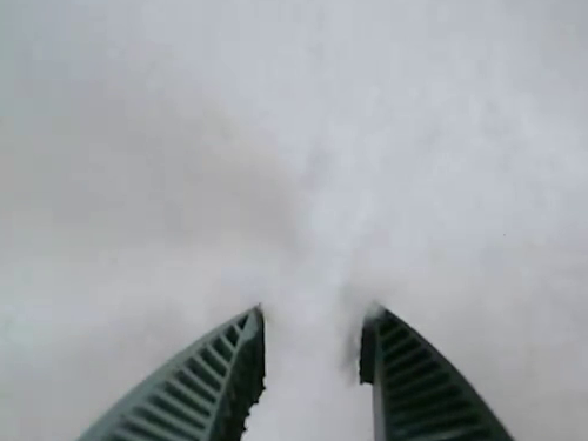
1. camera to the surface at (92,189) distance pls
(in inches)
Maybe 6 in.
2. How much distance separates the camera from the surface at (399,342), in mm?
About 112 mm.
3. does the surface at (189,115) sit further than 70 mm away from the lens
Yes.
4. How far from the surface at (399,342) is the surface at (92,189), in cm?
My estimate is 9 cm.
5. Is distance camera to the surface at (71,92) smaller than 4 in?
No.
